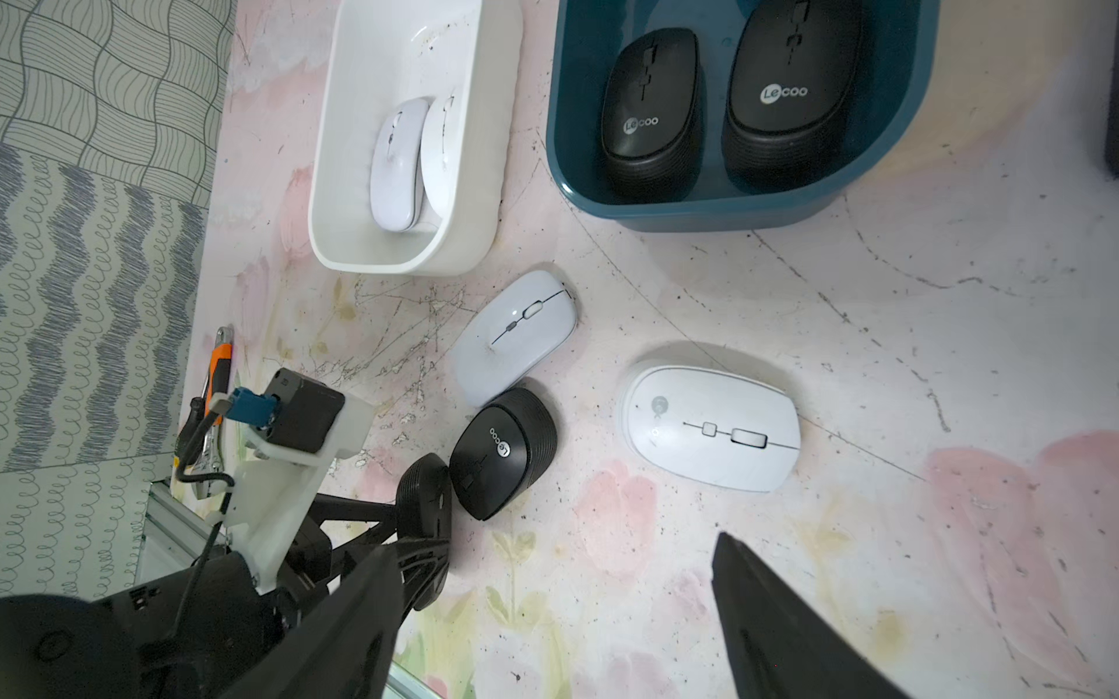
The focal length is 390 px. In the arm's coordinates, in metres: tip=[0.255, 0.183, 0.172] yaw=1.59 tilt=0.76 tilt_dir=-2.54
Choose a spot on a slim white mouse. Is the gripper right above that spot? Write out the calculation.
Slim white mouse: at (526, 321)
Where the gripper would land: (669, 478)
Gap right in the image ≈ -0.091 m
Gap up in the image ≈ 0.089 m
Image right, in the arm's axes = (cos(yaw), sin(yaw)) = (cos(1.59), sin(1.59)) = (-0.019, 1.000)
Image up, in the arm's axes = (-sin(yaw), cos(yaw)) = (-1.000, -0.019)
Move = gap right · image right + gap up · image up = -0.091 · (-0.019, 1.000) + 0.089 · (-1.000, -0.019) = (-0.087, -0.093) m
New position = tip + move = (0.255, 0.183) + (-0.087, -0.093) = (0.168, 0.090) m
Distance to move = √((-0.087)² + (-0.093)²) = 0.127 m
Lined up (within 0.02 m)? 0.127 ≥ 0.02, so no
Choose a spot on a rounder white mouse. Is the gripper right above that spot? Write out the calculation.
Rounder white mouse: at (440, 149)
Where the gripper would land: (669, 478)
Gap right in the image ≈ -0.162 m
Gap up in the image ≈ 0.218 m
Image right, in the arm's axes = (cos(yaw), sin(yaw)) = (cos(1.59), sin(1.59)) = (-0.019, 1.000)
Image up, in the arm's axes = (-sin(yaw), cos(yaw)) = (-1.000, -0.019)
Move = gap right · image right + gap up · image up = -0.162 · (-0.019, 1.000) + 0.218 · (-1.000, -0.019) = (-0.215, -0.166) m
New position = tip + move = (0.255, 0.183) + (-0.215, -0.166) = (0.040, 0.017) m
Distance to move = √((-0.215)² + (-0.166)²) = 0.272 m
Lined up (within 0.02 m)? 0.272 ≥ 0.02, so no
